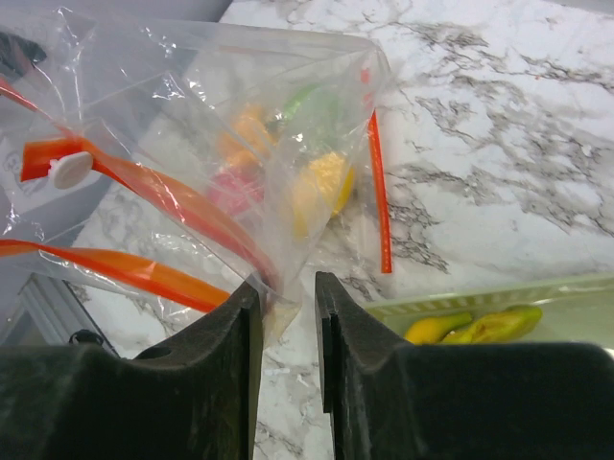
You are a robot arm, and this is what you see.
Which is further off, pixel (x=19, y=284) or pixel (x=503, y=135)? Answer in JSON.
=> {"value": "pixel (x=19, y=284)"}
How far is pixel (x=550, y=244) from pixel (x=263, y=426), in inches? Answer in JSON.
=> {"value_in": 14.8}
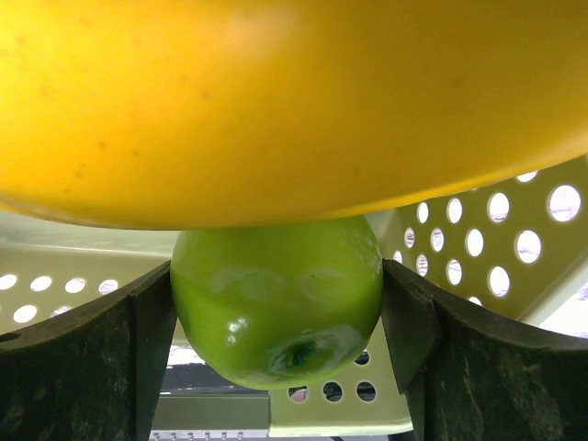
How far is pixel (x=412, y=402) from pixel (x=314, y=227), in inches? Answer in JSON.
=> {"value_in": 2.4}
